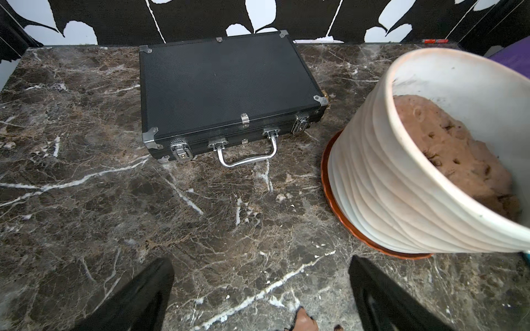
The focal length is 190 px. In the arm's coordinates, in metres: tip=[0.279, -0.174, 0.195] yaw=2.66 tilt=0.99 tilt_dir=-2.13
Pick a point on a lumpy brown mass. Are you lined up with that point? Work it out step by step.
Lumpy brown mass: at (462, 157)
Going straight down, the gripper lands at: (246, 270)
Offset right in the image: about 0.247 m
Offset up in the image: about 0.106 m
Image right, in the arm's axes = (cos(yaw), sin(yaw)) = (cos(2.66), sin(2.66)) = (-0.886, 0.463)
Image up, in the arm's axes = (-sin(yaw), cos(yaw)) = (-0.463, -0.886)
Move = offset right * image right + offset up * image up = 0.247 * (-0.886, 0.463) + 0.106 * (-0.463, -0.886) = (-0.268, 0.020) m
New position = tip + move = (0.279, -0.174) + (-0.268, 0.020) = (0.011, -0.154) m
Distance to move = sqrt((-0.268)^2 + 0.020^2) = 0.269 m
Lined up (within 0.02 m)? 0.269 >= 0.02, so no
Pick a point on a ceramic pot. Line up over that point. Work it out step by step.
Ceramic pot: at (396, 198)
Going straight down, the gripper lands at: (246, 270)
Offset right in the image: about 0.128 m
Offset up in the image: about 0.051 m
Image right, in the arm's axes = (cos(yaw), sin(yaw)) = (cos(2.66), sin(2.66)) = (-0.886, 0.463)
Image up, in the arm's axes = (-sin(yaw), cos(yaw)) = (-0.463, -0.886)
Move = offset right * image right + offset up * image up = 0.128 * (-0.886, 0.463) + 0.051 * (-0.463, -0.886) = (-0.137, 0.014) m
New position = tip + move = (0.279, -0.174) + (-0.137, 0.014) = (0.142, -0.160) m
Distance to move = sqrt((-0.137)^2 + 0.014^2) = 0.138 m
Lined up already (within 0.02 m)? 0.138 >= 0.02, so no
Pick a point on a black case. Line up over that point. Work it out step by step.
Black case: at (229, 90)
Going straight down, the gripper lands at: (246, 270)
Offset right in the image: about -0.038 m
Offset up in the image: about 0.247 m
Image right, in the arm's axes = (cos(yaw), sin(yaw)) = (cos(2.66), sin(2.66)) = (-0.886, 0.463)
Image up, in the arm's axes = (-sin(yaw), cos(yaw)) = (-0.463, -0.886)
Move = offset right * image right + offset up * image up = -0.038 * (-0.886, 0.463) + 0.247 * (-0.463, -0.886) = (-0.081, -0.236) m
New position = tip + move = (0.279, -0.174) + (-0.081, -0.236) = (0.198, -0.410) m
Distance to move = sqrt((-0.081)^2 + (-0.236)^2) = 0.250 m
Lined up already (within 0.02 m)? 0.250 >= 0.02, so no
